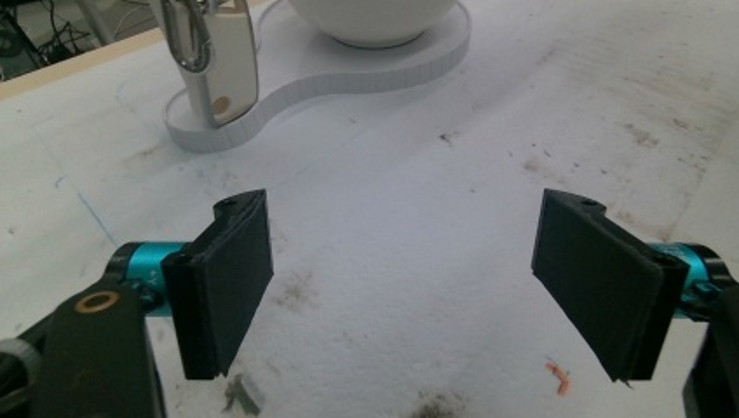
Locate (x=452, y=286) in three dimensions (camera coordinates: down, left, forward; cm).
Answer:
(3.3, -3.5, 16.2)

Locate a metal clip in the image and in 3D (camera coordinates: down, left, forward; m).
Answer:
(196,63), at (-0.074, 0.088, 0.190)

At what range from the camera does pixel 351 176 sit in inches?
8.13

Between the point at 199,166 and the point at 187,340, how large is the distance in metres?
0.168

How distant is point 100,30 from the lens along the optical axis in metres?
1.386

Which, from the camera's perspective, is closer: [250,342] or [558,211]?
[558,211]

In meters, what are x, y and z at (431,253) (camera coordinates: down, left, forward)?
(0.020, -0.028, 0.173)

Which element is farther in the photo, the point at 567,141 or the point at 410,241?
the point at 567,141

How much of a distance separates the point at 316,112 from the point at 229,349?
0.637 ft

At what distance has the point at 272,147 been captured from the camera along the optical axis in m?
0.223

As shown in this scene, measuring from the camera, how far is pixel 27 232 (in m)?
0.187

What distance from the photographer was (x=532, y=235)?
0.178 metres

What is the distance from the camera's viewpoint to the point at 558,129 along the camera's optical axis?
22.9 cm

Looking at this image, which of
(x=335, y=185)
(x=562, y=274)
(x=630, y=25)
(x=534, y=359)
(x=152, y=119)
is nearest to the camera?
(x=562, y=274)

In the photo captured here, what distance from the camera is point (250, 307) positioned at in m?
0.084

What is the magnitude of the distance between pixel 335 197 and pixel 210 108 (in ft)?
0.293

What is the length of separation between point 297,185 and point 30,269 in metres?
0.128

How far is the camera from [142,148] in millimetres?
225
